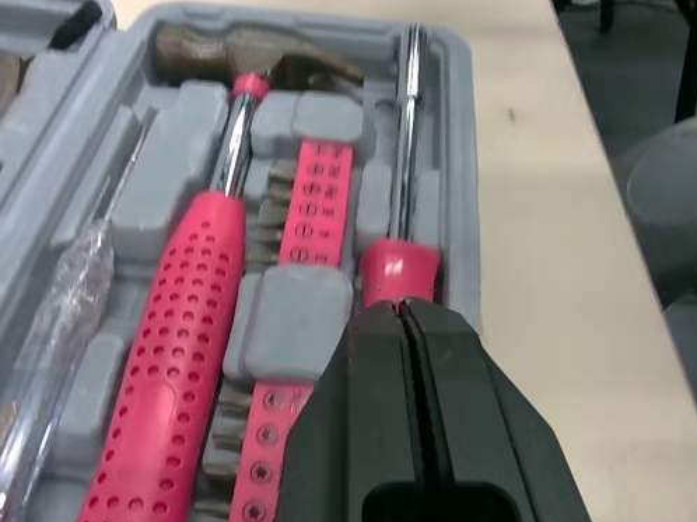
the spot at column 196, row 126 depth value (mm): 176
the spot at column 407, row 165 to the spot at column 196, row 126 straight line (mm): 68
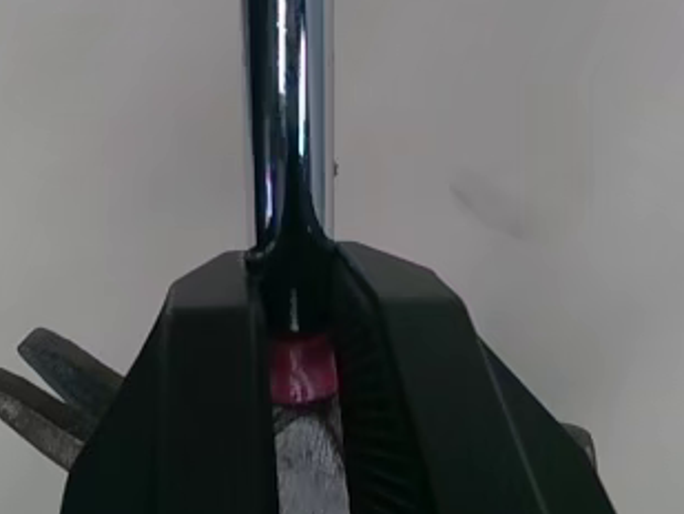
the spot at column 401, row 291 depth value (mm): 84
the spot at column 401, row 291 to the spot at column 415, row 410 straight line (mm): 18
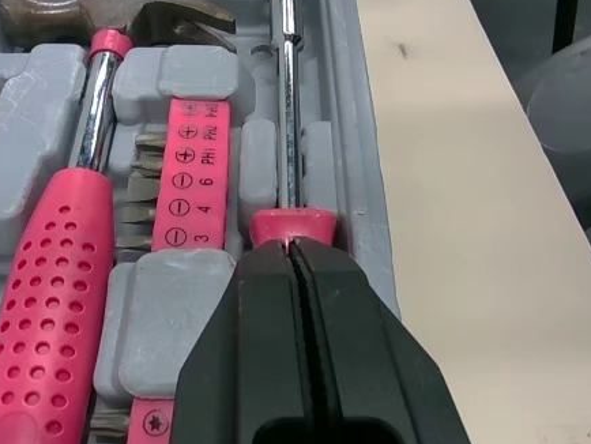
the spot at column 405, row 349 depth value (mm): 68
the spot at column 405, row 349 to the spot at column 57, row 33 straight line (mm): 149
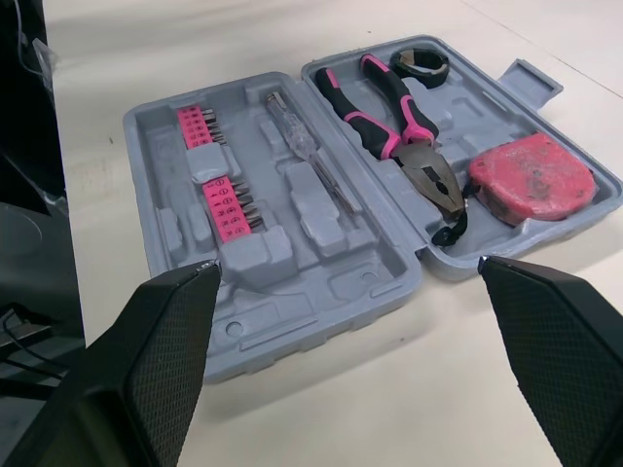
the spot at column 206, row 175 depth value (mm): 229
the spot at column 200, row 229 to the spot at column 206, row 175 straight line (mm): 38
